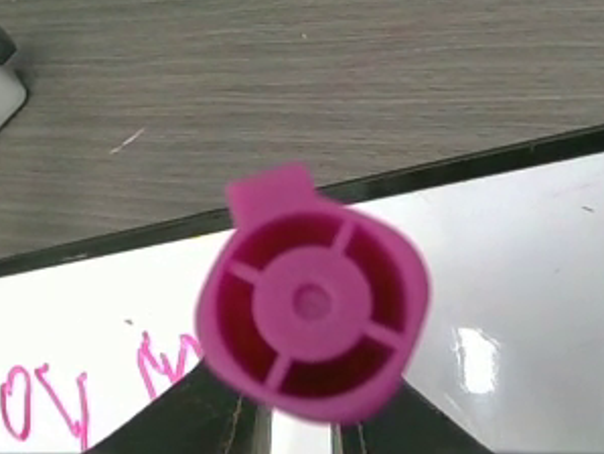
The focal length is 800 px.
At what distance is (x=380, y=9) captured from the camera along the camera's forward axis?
0.386 meters

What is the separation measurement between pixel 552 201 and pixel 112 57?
13.84 inches

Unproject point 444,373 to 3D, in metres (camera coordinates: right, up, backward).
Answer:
(0.034, -0.035, -0.186)

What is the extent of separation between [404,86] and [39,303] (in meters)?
0.200

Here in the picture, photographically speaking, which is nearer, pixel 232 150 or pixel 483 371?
pixel 483 371

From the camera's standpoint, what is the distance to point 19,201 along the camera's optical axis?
18.00 inches

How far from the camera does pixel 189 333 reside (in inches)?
8.41

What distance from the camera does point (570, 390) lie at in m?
0.175

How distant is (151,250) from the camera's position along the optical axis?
211 millimetres

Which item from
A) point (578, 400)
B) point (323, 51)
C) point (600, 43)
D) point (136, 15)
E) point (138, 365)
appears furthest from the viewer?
point (136, 15)

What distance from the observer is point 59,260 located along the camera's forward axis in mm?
226

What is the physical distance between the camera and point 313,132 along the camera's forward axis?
0.378 metres

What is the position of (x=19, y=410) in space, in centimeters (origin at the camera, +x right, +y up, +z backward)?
(-8.8, -5.7, -24.6)

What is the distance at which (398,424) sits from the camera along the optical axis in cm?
9.0

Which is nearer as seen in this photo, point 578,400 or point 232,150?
point 578,400

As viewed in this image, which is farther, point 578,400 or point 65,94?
point 65,94

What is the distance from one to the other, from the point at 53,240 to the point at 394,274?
1.299 feet

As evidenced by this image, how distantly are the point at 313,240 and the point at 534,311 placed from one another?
0.123 m

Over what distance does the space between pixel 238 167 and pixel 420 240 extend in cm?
22.1

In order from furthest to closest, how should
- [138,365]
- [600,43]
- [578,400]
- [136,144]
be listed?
[136,144]
[600,43]
[138,365]
[578,400]

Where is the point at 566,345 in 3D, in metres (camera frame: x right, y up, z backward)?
(0.058, -0.026, -0.173)

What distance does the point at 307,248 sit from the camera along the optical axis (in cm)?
6.3

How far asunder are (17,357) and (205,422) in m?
0.170
